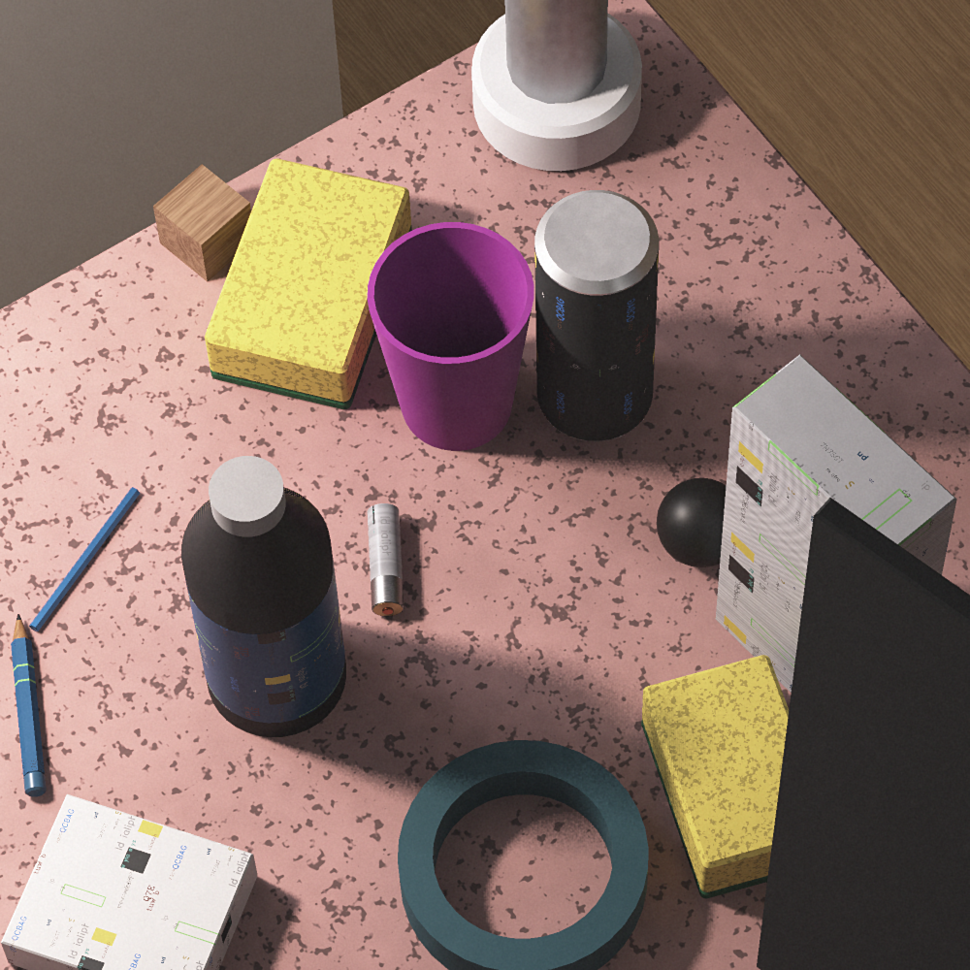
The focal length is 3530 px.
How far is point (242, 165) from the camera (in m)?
2.294
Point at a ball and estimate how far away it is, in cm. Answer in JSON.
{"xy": [693, 522], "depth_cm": 154.4}
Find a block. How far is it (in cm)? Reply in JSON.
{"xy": [202, 222], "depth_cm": 163.2}
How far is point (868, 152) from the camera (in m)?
2.675
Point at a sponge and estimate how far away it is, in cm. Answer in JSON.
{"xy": [305, 284], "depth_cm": 161.0}
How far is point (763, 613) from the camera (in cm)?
151.0
